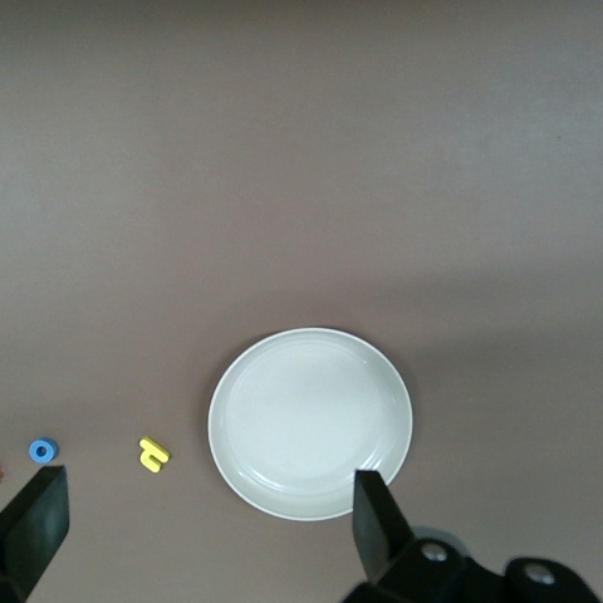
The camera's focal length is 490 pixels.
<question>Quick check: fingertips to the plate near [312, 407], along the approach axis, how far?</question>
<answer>0.316m</answer>
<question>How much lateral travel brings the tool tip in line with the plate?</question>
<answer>right: 0.079m</answer>
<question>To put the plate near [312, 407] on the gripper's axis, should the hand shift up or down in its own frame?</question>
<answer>down</answer>
